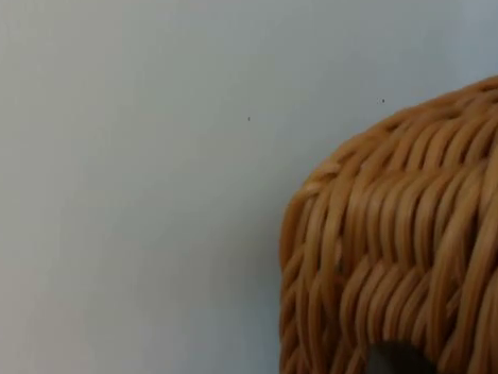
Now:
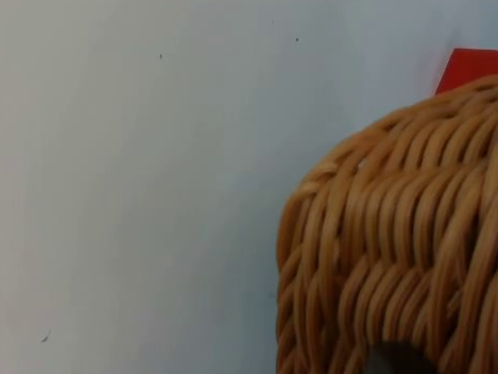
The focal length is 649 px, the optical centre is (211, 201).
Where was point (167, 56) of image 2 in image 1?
[253, 117]
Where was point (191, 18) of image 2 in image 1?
[280, 78]
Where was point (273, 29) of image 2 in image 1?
[360, 88]
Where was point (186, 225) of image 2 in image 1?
[261, 291]
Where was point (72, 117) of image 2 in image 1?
[157, 179]
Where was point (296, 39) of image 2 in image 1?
[382, 99]
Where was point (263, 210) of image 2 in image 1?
hidden
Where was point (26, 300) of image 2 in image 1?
[97, 369]
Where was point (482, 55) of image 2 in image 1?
out of view
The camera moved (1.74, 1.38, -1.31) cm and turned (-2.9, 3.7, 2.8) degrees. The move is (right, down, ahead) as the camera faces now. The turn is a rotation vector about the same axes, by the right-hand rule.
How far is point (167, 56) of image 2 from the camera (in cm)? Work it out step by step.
Match in image 1: (253, 117)
Lens distortion: small
Without the rotation = (253, 117) rotated by (2.9, -3.7, -2.8) degrees = (206, 83)
Disparity in x = 206 − 167 = 39 px
Pixels from centre = 206 − 211 = -5 px
Depth = (focal length × move right − pixels from centre × move ahead) ÷ disparity = (649 × 1.74 − (-5) × (-1.31)) ÷ 39 = (1129.26 − 6.55) ÷ 39 = 1122.71 ÷ 39 = 28.8 cm
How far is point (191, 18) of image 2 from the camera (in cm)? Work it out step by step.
Match in image 1: (280, 78)
Lens distortion: small
Without the rotation = (280, 78) rotated by (2.9, -3.7, -2.8) degrees = (231, 42)
Disparity in x = 231 − 191 = 40 px
Pixels from centre = 231 − 211 = 20 px
Depth = (focal length × move right − pixels from centre × move ahead) ÷ disparity = (649 × 1.74 − 20 × (-1.31)) ÷ 40 = (1129.26 − (-26.2)) ÷ 40 = 1155.46 ÷ 40 = 28.9 cm
